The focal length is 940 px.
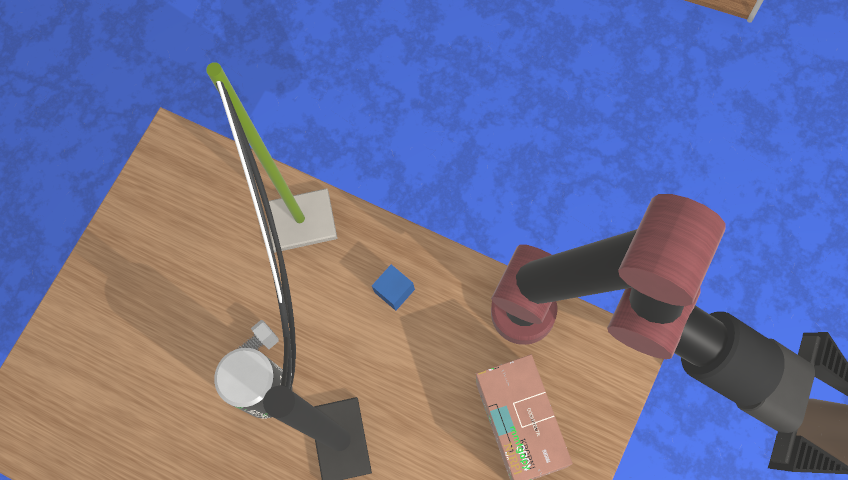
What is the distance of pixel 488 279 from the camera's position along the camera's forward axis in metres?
1.182

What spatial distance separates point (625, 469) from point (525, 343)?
836 millimetres

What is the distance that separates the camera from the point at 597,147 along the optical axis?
206.2 centimetres

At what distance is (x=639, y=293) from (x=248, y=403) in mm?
470

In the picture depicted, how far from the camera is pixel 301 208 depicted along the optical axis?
1207 millimetres

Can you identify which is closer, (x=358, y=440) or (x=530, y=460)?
(x=530, y=460)

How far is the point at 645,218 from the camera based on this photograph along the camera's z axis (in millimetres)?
729

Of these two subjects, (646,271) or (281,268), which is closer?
(646,271)

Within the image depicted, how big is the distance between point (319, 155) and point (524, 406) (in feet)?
3.786

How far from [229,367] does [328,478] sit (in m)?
0.185

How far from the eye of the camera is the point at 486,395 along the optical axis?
3.487 ft

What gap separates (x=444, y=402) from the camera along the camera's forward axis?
1.141 m

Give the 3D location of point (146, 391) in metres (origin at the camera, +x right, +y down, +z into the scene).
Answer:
(-0.343, 0.187, 1.164)

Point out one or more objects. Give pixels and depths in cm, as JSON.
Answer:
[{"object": "can", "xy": [247, 380], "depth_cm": 103.8}]

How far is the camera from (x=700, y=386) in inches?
74.84

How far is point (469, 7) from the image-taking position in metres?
2.180

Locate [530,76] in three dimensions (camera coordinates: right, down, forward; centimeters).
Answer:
(24.0, -36.8, 212.1)

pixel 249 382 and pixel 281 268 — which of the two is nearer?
pixel 281 268
